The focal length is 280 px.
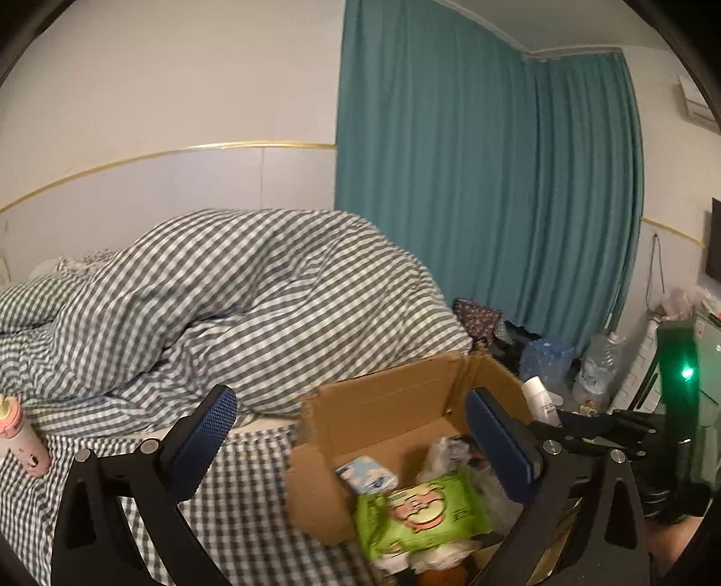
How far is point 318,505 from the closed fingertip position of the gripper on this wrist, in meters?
0.13

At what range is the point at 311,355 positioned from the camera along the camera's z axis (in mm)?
407

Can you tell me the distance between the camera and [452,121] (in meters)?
1.30

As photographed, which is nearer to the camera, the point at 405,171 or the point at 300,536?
the point at 300,536

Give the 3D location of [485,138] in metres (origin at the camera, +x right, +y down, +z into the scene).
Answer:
(0.894, -1.118, 1.417)

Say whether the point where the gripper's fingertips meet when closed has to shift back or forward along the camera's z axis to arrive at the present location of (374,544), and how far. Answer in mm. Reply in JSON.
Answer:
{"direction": "forward", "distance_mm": 60}

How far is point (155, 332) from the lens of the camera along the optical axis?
1.078ft

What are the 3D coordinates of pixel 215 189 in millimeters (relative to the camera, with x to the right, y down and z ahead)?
(-576, -508, 1014)

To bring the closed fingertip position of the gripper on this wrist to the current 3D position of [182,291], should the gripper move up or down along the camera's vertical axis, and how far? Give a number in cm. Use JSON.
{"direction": "up", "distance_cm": 5.9}

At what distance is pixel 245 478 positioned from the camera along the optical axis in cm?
32.8

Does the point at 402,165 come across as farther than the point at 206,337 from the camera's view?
Yes

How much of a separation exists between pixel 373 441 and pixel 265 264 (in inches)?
12.86

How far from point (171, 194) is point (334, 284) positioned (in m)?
0.99

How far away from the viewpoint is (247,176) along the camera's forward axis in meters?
1.04

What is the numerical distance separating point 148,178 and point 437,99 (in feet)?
5.10

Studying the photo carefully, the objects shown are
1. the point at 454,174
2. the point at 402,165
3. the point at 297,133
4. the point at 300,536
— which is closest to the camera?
the point at 300,536

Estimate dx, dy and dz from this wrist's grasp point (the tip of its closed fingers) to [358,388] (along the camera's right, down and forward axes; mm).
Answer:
(10, 63, 200)

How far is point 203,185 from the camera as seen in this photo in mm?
986

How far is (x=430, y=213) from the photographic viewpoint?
1.52 metres

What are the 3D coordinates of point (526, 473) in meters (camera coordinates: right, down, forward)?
(0.053, 0.050, 0.060)

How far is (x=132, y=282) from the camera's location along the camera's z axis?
0.30 m

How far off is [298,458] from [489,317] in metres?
1.92

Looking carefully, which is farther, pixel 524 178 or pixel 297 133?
pixel 524 178

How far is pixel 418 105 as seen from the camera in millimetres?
1197

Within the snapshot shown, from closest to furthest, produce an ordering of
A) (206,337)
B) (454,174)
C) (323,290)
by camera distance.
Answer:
(206,337)
(323,290)
(454,174)

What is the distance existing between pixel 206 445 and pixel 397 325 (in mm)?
419

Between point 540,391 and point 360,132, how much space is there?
4.456 feet
